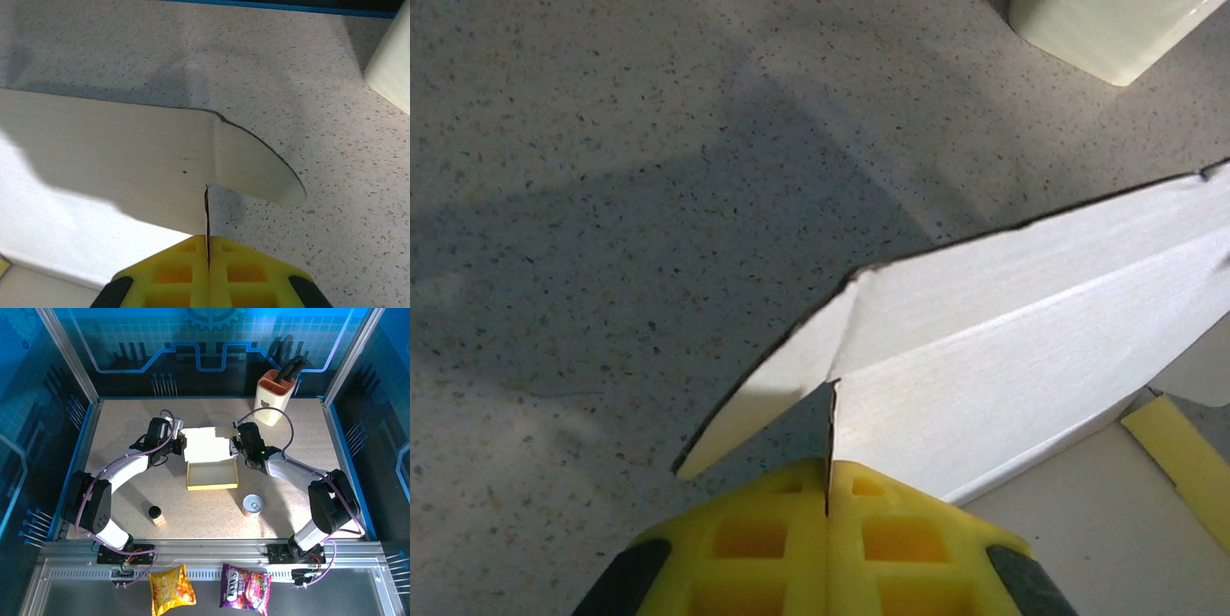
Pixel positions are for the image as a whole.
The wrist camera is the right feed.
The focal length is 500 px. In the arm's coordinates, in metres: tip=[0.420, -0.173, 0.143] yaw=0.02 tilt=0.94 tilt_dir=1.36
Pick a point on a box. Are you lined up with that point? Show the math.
Box: at (1025, 332)
Where the gripper would land if lowered straight down: (737, 514)
Error right in the picture: about 0.042 m
Error up in the picture: about 0.032 m
Picture right, in the arm's axes = (cos(yaw), sin(yaw)) = (cos(0.02), sin(0.02)) = (1.000, 0.020)
Picture up, in the arm's axes = (-sin(yaw), cos(yaw)) = (-0.020, 1.000)
Move = error right * picture right + error up * picture up = 0.042 * (1.000, 0.020) + 0.032 * (-0.020, 1.000) = (0.041, 0.033) m
Target = tip + move = (0.420, -0.173) + (0.041, 0.033) = (0.461, -0.140) m
Length of the move = sqrt(0.041^2 + 0.033^2) = 0.053 m
Lined up (within 0.02 m)? 0.053 >= 0.02, so no
